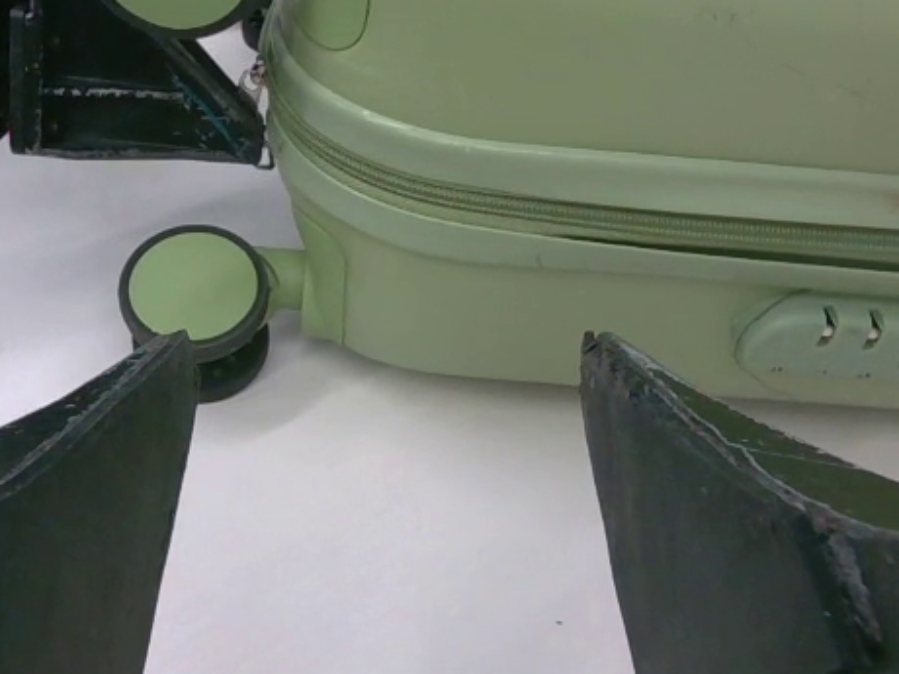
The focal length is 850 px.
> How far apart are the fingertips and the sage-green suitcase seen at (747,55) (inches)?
I estimate 5.7 in.
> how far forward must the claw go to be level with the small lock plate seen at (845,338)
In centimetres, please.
Something like 7.6 cm.
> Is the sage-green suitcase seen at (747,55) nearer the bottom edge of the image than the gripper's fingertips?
No.
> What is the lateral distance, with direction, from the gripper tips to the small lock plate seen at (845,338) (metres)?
About 0.155 m right, I think.
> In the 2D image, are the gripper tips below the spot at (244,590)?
No.
